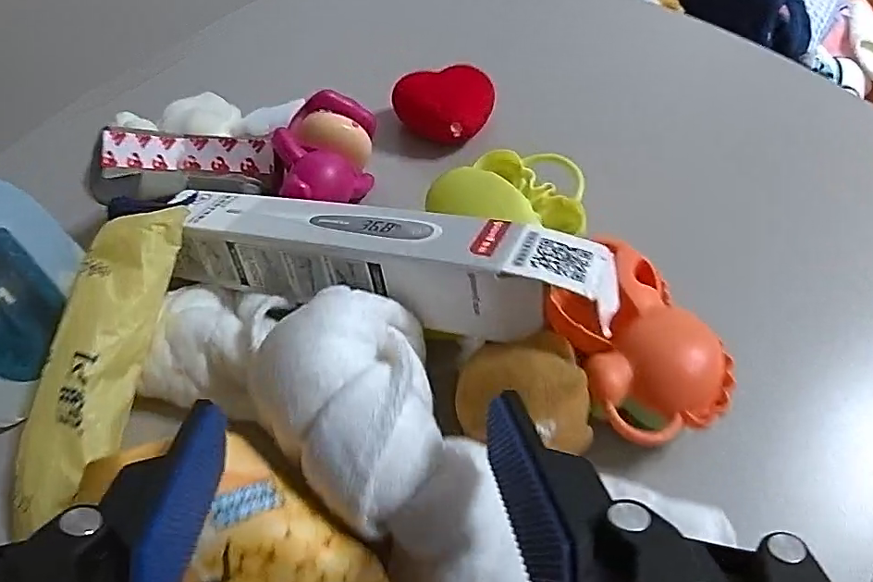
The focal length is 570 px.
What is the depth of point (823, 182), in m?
0.204
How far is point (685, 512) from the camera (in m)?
0.123
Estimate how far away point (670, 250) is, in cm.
19.9
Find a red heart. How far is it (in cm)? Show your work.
Position in the image: (447, 104)
Opposite edges: (396, 114), (495, 97)
Span in the image = √((495 - 396)² + (114 - 97)²) = 100 px
Real span ≈ 4.7 cm
Distance = focal length × real span / span in the image = 570 × 4.7 / 100 = 26.8 cm
